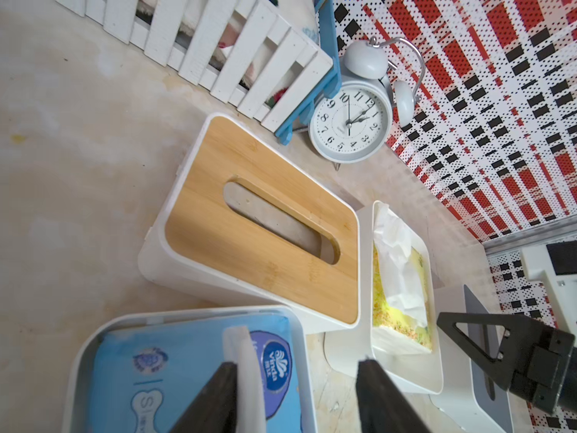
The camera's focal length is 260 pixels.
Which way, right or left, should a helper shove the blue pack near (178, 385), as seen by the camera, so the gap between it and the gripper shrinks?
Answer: Right.
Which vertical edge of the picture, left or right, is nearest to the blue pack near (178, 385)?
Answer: Left.
